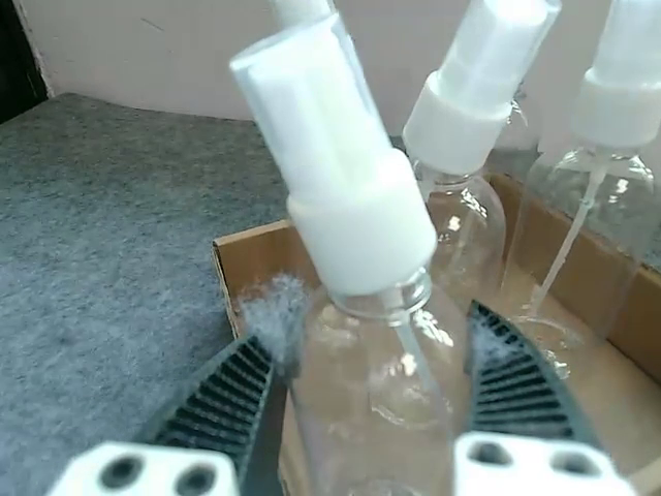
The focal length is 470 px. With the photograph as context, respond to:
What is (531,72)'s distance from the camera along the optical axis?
12.42 inches

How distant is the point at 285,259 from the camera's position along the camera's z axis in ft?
0.728

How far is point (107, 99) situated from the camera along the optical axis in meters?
0.450

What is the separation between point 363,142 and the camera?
8.2cm

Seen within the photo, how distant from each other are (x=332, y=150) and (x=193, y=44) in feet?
1.181

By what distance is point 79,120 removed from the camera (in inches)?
16.55

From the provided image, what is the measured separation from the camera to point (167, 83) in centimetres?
41.7

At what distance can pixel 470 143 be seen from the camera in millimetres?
117

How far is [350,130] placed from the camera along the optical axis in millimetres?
81

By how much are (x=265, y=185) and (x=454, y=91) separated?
226 mm

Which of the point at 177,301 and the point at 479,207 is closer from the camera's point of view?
the point at 479,207

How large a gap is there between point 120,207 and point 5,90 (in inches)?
9.88

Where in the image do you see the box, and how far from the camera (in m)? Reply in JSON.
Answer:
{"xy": [243, 264], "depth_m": 0.213}

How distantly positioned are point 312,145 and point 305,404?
0.063m

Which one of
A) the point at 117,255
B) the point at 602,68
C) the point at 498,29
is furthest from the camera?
the point at 117,255

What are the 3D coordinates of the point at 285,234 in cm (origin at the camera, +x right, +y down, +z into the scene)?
(-2.1, -0.6, 21.5)

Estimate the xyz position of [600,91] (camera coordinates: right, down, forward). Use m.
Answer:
(0.073, -0.042, 0.127)

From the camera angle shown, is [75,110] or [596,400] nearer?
[596,400]

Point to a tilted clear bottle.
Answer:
(362, 404)
